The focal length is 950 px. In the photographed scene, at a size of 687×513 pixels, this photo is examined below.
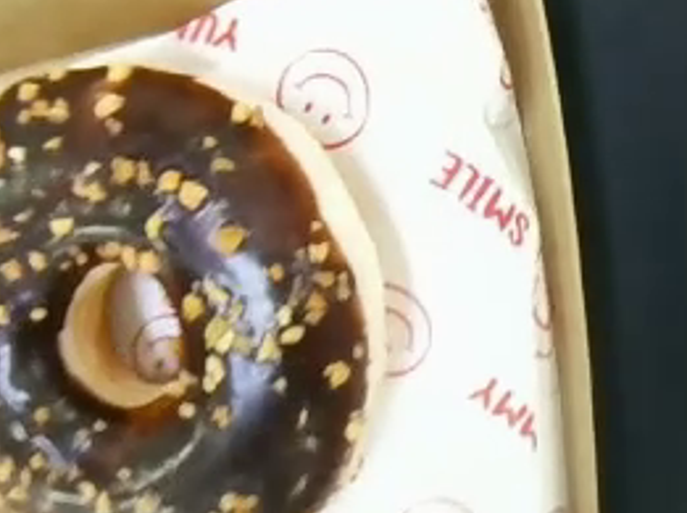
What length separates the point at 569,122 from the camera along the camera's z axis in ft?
0.541

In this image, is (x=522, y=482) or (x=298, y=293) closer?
(x=298, y=293)

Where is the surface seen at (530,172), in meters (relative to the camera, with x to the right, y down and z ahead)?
(0.031, -0.015, 0.158)

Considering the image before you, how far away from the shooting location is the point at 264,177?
0.145 meters

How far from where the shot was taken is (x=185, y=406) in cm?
15.3

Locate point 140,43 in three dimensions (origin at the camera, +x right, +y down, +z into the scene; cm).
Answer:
(-3.8, -4.1, 17.6)

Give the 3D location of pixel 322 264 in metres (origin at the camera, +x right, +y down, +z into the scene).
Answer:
(-0.003, 0.001, 0.146)

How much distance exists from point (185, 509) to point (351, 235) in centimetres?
5.3

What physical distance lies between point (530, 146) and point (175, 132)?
0.189 ft

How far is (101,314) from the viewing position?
0.174 meters

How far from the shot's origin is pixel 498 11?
0.159 metres

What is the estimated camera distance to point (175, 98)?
5.80 inches

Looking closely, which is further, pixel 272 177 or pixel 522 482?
pixel 522 482

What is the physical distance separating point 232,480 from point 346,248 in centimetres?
4.2

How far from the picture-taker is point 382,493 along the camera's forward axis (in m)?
0.179

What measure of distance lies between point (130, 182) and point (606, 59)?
0.273ft

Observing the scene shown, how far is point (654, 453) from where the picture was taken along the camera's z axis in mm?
172

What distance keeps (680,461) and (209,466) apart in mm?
89

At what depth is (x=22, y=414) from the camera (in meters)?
0.160

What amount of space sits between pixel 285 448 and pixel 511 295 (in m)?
0.048

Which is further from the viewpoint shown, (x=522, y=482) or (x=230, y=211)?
(x=522, y=482)
